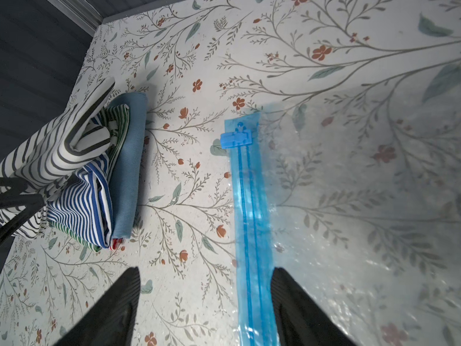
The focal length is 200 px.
From the end effector fingertips to the smooth blue zip strip at x=251, y=207 it is 95 millimeters.
